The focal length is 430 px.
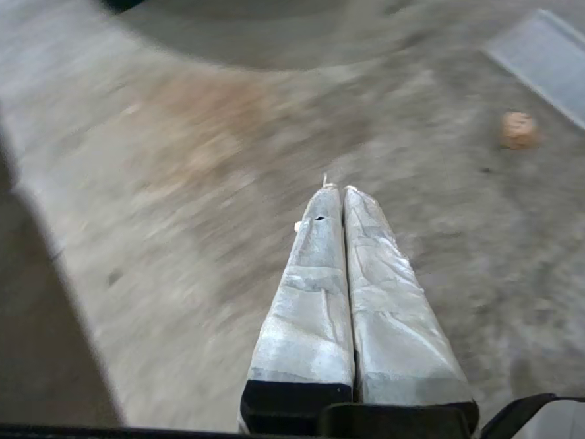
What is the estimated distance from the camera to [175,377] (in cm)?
65.8

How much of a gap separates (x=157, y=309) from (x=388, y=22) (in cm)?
75.5

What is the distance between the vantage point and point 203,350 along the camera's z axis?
26.52 inches

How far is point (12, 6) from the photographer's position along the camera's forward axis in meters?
0.987

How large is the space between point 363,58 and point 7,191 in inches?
29.19

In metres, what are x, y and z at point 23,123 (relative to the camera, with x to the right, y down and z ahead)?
(-0.539, -0.192, 0.858)

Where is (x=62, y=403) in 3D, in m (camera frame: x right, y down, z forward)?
(-0.351, 0.280, 0.649)

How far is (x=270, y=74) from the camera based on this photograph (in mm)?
879

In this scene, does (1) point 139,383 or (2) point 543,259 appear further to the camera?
(2) point 543,259

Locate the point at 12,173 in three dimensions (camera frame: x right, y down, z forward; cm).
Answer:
(-53.0, -8.6, 81.2)

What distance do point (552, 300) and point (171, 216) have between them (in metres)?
0.658

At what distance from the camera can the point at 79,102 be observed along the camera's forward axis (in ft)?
2.859

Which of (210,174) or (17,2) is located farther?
(17,2)

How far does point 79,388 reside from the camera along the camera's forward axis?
657 mm

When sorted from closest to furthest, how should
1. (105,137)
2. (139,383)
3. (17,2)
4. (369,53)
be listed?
(139,383), (105,137), (369,53), (17,2)

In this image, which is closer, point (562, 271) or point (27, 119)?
point (562, 271)

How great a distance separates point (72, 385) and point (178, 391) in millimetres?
165

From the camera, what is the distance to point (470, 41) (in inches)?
35.26

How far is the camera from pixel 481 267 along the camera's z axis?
70.8 centimetres

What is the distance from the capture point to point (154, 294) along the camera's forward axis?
710mm

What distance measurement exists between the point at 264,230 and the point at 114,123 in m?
0.381

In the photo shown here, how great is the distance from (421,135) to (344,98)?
0.553 feet

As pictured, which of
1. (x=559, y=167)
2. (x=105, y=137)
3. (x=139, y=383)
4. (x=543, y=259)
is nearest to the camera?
(x=139, y=383)
